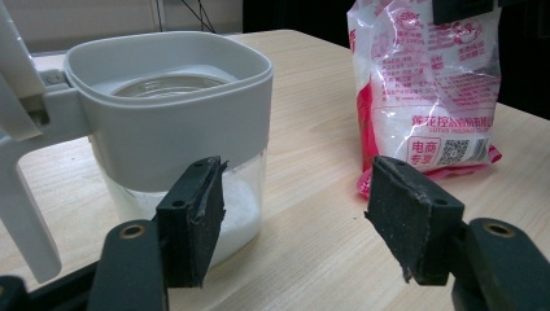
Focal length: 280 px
the container at (169, 110) distance to camera	9 centimeters
the surface at (527, 156) depth (from camera)	28 centimeters
foreground pick, the surface at (92, 118) vs the surface at (62, 241)	The surface at (92, 118)
the surface at (134, 195) range from camera	11 centimeters
the surface at (489, 222) camera range	6 centimeters
the surface at (318, 113) distance from viewpoint	31 centimeters
distance camera to the surface at (116, 130)	9 centimeters
